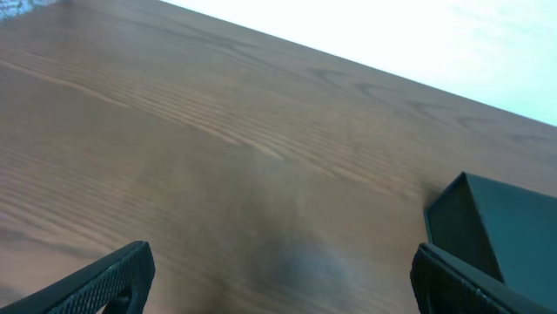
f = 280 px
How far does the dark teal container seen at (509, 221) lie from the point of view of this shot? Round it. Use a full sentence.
The dark teal container seen at (509, 221) appears at a camera distance of 10 inches.

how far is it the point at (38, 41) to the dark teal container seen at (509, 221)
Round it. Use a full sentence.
The Euclidean distance from the point at (38, 41) to the dark teal container seen at (509, 221) measures 26 inches.

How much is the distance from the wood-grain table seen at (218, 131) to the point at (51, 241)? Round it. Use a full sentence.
A string stretched from the wood-grain table seen at (218, 131) to the point at (51, 241) would measure 8 inches.

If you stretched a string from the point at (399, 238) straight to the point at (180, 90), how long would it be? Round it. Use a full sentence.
The vector from the point at (399, 238) to the point at (180, 90) has a length of 14 inches.

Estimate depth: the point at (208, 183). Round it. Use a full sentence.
From the lens, the point at (208, 183) is about 13 inches away.

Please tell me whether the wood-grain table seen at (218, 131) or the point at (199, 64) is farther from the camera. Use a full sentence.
Of the two, the wood-grain table seen at (218, 131) and the point at (199, 64), the farther is the point at (199, 64).

